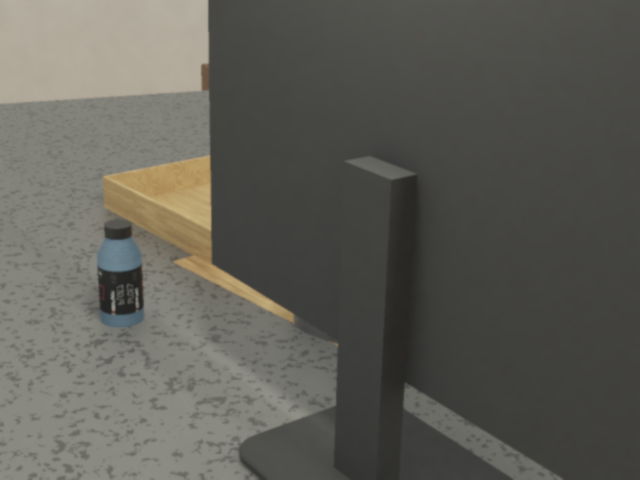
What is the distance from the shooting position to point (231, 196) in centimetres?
97.4

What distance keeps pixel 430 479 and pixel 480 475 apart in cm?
4.4

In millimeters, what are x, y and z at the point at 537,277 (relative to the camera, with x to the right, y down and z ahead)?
(143, 25, 675)

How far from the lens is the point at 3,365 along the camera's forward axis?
1047 millimetres

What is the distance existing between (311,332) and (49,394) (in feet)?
0.947

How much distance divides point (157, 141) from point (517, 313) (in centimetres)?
124.4

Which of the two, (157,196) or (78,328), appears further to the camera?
(157,196)

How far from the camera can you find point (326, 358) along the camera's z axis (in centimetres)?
107.9

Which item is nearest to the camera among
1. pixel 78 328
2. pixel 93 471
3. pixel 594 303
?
pixel 594 303

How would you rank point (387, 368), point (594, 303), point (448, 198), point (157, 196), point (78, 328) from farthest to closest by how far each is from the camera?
point (157, 196)
point (78, 328)
point (387, 368)
point (448, 198)
point (594, 303)

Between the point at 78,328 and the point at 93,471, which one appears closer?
the point at 93,471

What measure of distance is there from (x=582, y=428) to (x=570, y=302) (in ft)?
0.277

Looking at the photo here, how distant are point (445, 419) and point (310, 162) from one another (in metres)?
0.288

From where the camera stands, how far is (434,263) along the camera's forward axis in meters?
0.756

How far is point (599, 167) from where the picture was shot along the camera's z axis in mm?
617

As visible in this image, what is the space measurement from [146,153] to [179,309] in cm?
64.6

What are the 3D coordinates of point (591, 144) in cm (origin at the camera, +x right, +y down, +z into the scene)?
(16.3, -5.7, 61.8)

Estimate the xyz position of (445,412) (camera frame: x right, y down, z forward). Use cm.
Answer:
(12.0, 16.4, 98.1)

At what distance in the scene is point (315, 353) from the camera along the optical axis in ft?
3.573

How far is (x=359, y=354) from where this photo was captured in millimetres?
810

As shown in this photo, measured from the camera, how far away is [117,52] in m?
4.320

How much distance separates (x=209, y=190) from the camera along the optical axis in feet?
5.185
